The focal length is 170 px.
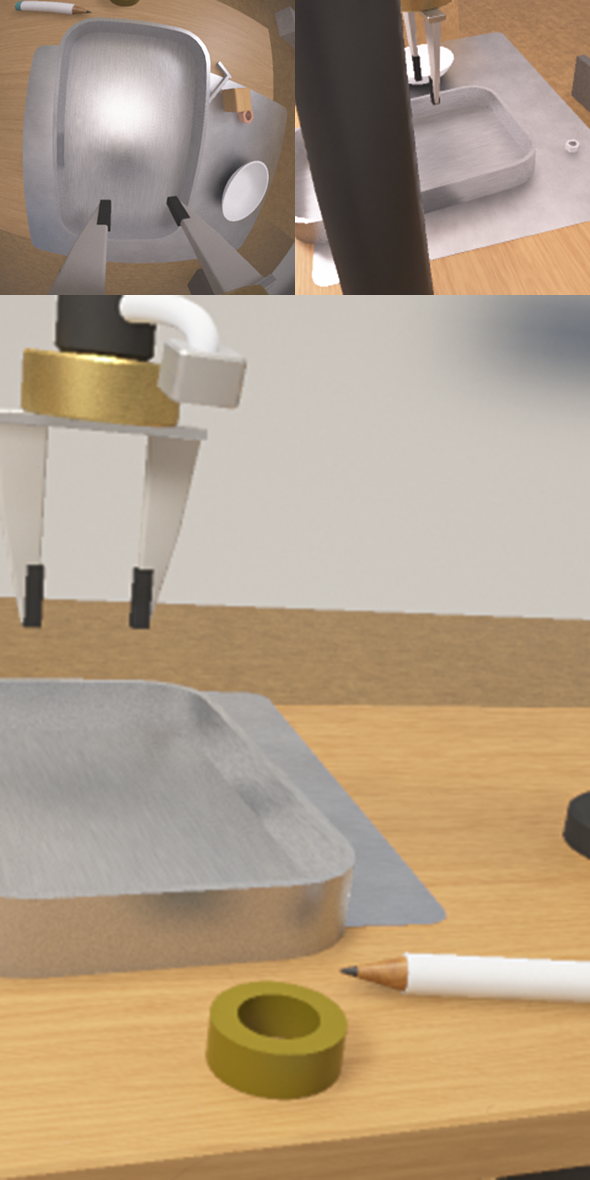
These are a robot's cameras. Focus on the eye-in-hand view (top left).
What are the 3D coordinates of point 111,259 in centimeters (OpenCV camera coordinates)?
(-6.4, 23.2, 27.9)

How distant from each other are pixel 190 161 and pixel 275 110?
0.241 m

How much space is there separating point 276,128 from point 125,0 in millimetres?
376

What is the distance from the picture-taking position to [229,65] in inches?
9.37

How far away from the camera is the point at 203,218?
0.968ft

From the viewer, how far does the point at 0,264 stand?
1.177 m

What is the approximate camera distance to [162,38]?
0.668 ft

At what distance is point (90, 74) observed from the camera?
196 mm

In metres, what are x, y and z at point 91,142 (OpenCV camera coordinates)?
(-0.077, -0.006, 0.217)

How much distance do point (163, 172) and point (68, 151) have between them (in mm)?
143

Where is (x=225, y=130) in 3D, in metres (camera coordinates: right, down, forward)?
(0.135, -0.026, 0.260)

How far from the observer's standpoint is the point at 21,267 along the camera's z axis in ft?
4.054

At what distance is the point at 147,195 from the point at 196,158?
3.73 inches

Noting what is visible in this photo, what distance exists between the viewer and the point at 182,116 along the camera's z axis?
0.772 feet

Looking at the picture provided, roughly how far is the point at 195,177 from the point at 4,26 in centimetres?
39.2

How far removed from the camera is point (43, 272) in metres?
1.301

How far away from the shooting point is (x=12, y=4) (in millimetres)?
133

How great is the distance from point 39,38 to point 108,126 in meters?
0.176
